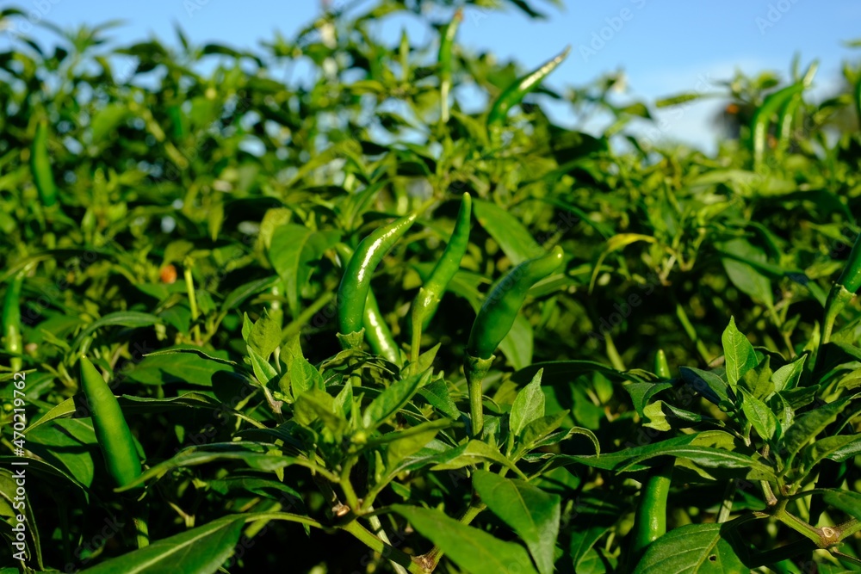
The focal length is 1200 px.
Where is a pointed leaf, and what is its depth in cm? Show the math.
Location: (737, 354)
Opposite edges: (733, 317), (734, 389)
Apparent span = √((734 - 733)² + (389 - 317)²) = 72 px
True span ≈ 3.2 cm
Distance = focal length × true span / apparent span = 1200 × 3.2 / 72 = 53.3 cm
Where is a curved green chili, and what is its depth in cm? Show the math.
Location: (499, 324)
Opposite edges: (472, 432), (556, 246)
Apparent span = √((556 - 472)² + (432 - 246)²) = 204 px
True span ≈ 8.8 cm
Distance = focal length × true span / apparent span = 1200 × 8.8 / 204 = 51.8 cm
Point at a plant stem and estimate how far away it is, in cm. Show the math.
Location: (192, 299)
Opposite edges: (186, 259), (198, 344)
Apparent span = √((198 - 186)² + (344 - 259)²) = 86 px
True span ≈ 4.7 cm
Distance = focal length × true span / apparent span = 1200 × 4.7 / 86 = 65.6 cm
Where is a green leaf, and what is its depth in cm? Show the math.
Location: (219, 454)
Opposite edges: (117, 489), (305, 459)
Apparent span = √((305 - 117)² + (489 - 459)²) = 190 px
True span ≈ 7.3 cm
Distance = focal length × true span / apparent span = 1200 × 7.3 / 190 = 46.1 cm
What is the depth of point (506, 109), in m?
0.776
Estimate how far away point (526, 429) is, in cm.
50.5
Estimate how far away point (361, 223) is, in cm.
70.0
